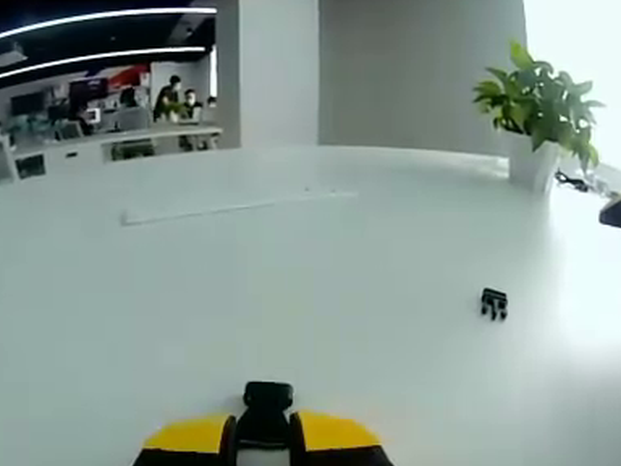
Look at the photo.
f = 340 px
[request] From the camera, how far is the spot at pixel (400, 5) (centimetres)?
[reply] 210.0 cm
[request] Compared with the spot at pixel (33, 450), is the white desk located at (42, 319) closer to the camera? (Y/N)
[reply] N
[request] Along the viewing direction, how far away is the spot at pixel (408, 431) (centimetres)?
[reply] 11.5 cm
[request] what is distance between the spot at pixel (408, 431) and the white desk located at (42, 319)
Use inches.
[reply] 8.1 in
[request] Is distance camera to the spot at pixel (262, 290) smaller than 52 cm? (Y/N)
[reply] Y
